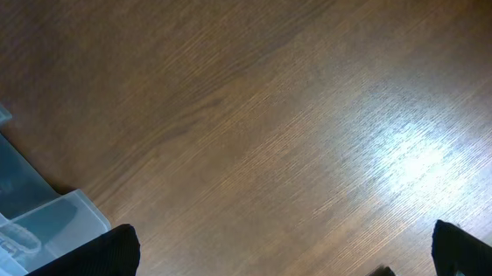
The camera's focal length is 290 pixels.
Which way is the container at (x=45, y=221) from the gripper, left or right?
Answer:
Left.
